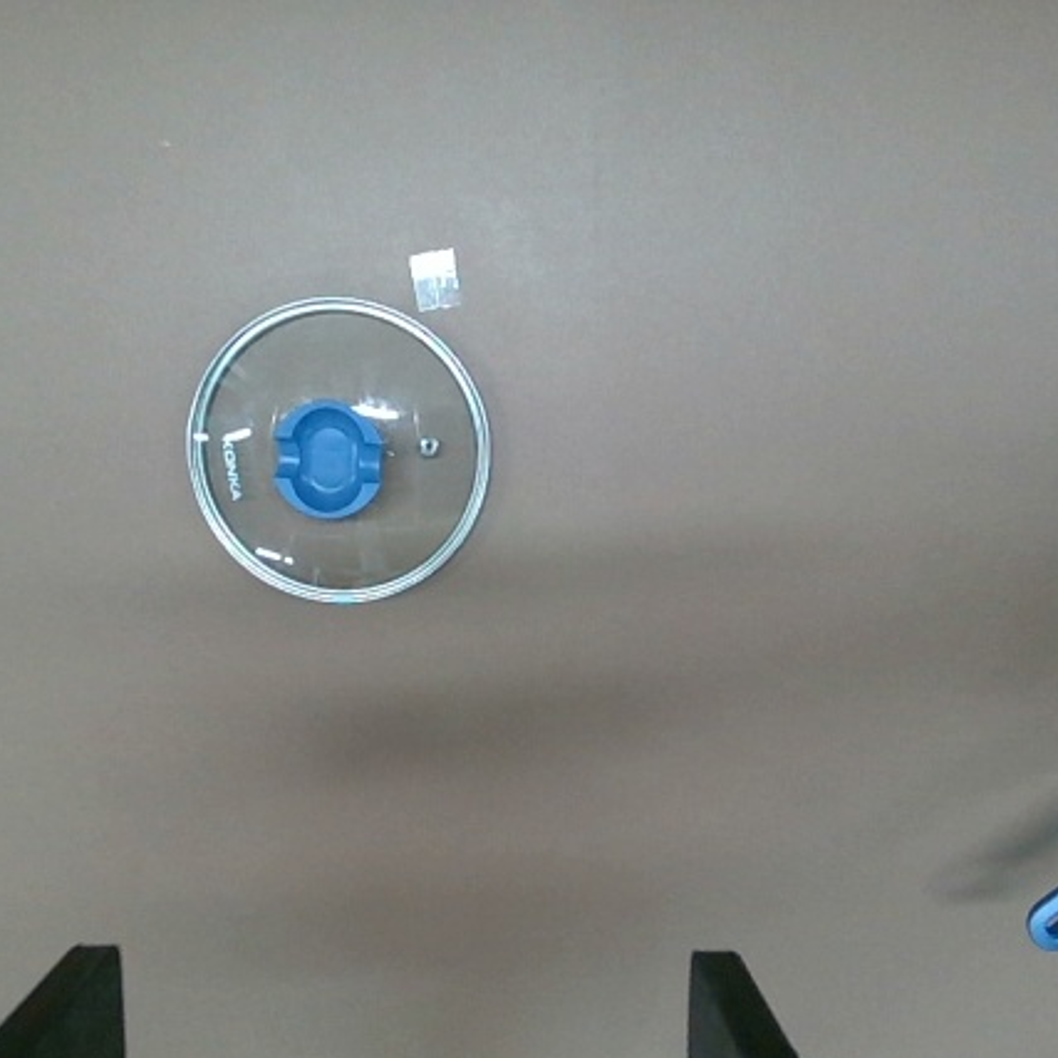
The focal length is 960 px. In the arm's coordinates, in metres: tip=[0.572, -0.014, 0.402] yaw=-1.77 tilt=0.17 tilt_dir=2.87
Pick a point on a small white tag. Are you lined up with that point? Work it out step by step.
Small white tag: at (432, 271)
Going straight down, the gripper lands at: (460, 535)
Offset right in the image: about -0.012 m
Offset up in the image: about 0.145 m
Image right, in the arm's axes = (cos(yaw), sin(yaw)) = (cos(-1.77), sin(-1.77)) = (-0.198, -0.980)
Image up, in the arm's axes = (-sin(yaw), cos(yaw)) = (0.980, -0.198)
Move = offset right * image right + offset up * image up = -0.012 * (-0.198, -0.980) + 0.145 * (0.980, -0.198) = (0.144, -0.017) m
New position = tip + move = (0.572, -0.014) + (0.144, -0.017) = (0.716, -0.031) m
Distance to move = sqrt(0.144^2 + (-0.017)^2) = 0.145 m
Lined up (within 0.02 m)? 0.145 >= 0.02, so no
